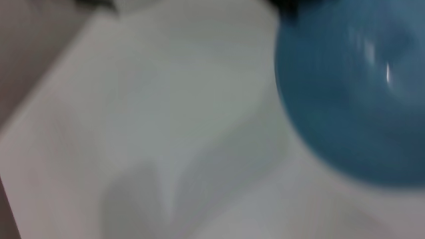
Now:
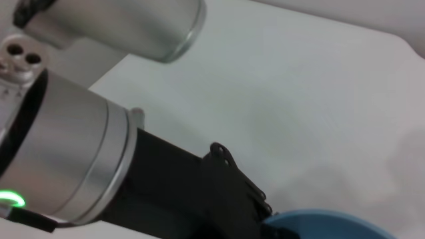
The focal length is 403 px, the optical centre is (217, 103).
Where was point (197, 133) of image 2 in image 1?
[241, 26]
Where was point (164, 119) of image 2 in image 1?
[204, 17]
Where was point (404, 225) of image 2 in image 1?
out of view
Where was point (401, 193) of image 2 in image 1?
out of view
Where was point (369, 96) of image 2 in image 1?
out of view
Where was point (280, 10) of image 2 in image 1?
out of view
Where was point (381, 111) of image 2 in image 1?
out of view
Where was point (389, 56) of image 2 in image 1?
out of view
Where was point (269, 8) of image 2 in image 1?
out of view
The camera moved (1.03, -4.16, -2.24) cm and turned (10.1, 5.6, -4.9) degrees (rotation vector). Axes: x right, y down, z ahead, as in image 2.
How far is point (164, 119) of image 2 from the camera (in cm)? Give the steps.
In image 1: (204, 17)
Lens distortion: small
With the camera's turn undone = (204, 17) rotated by (-10.1, -5.6, 4.9) degrees = (169, 86)
Disparity in y = 86 - 119 = -33 px
Pixels from centre = 86 - 103 = -17 px
Depth = (focal length * move down - pixels from centre * move ahead) / disparity = (403 * (-4.16) - (-17) * (-2.24)) / (-33) = (-1676.48 - 38.08) / (-33) = -1714.56 / (-33) = 52.0 cm
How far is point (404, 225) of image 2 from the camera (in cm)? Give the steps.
In image 1: out of view, so can't triangulate
Estimated depth ≈ 31.8 cm
